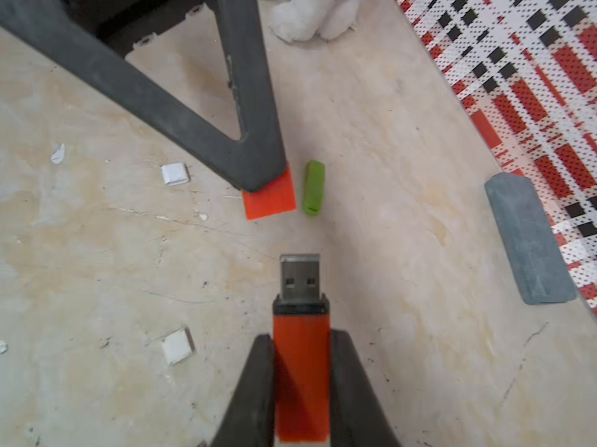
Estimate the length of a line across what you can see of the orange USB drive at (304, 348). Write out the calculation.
Real size: about 1.5 cm
Edges: (275, 348), (329, 348)
Size in the image = 329 - 275 = 54 px
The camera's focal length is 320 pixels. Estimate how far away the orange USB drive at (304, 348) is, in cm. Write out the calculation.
Depth = focal length * real size / size in the image = 320 * 1.5 / 54 = 8.9 cm
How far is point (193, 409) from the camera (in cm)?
21.9
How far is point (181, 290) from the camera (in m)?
0.25
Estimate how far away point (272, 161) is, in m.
0.10
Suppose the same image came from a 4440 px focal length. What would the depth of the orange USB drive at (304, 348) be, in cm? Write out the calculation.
Depth = focal length * real size / size in the image = 4440 * 1.5 / 54 = 123.3 cm
